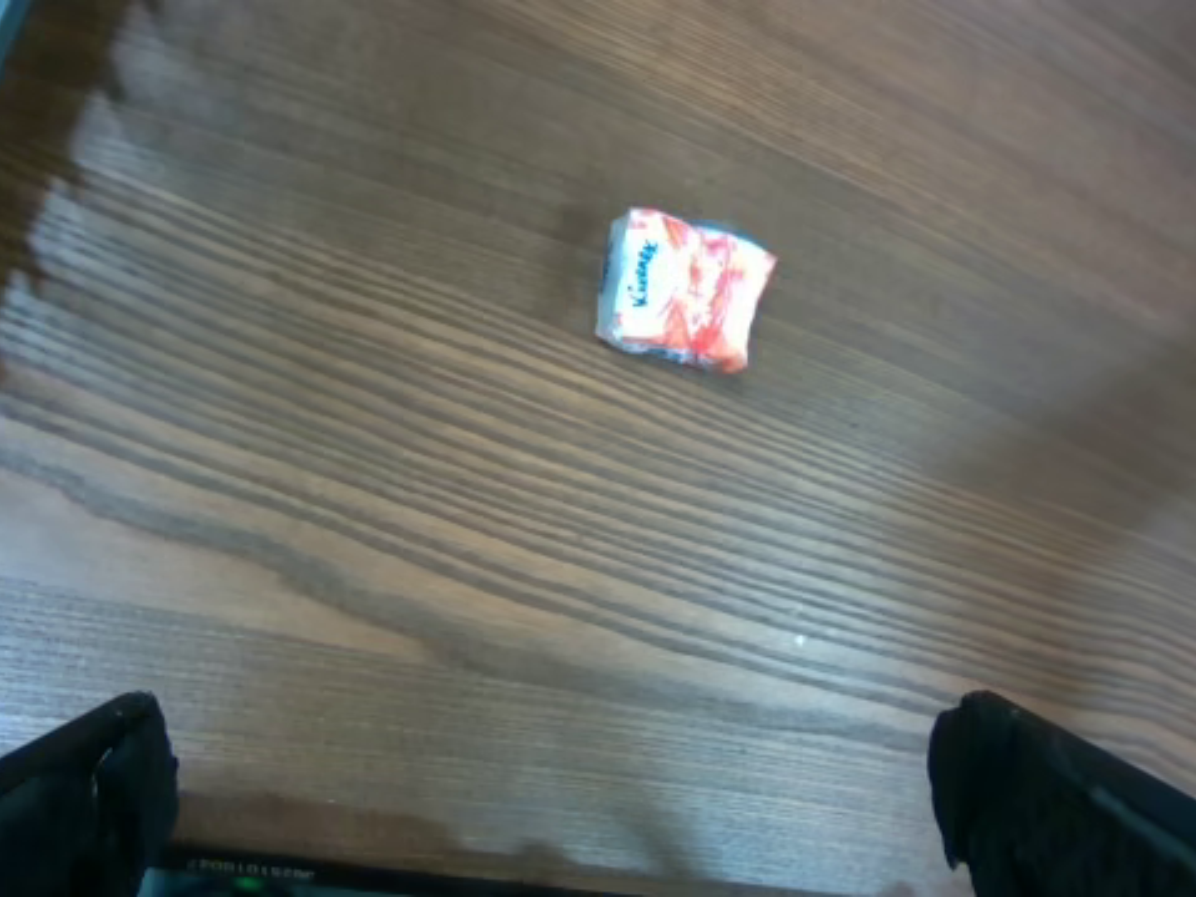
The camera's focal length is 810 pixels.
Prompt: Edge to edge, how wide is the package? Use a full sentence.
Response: The real-world width of the package is close to 6.7 cm.

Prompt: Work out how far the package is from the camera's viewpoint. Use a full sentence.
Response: The z-distance from the camera to the package is 33.4 cm.

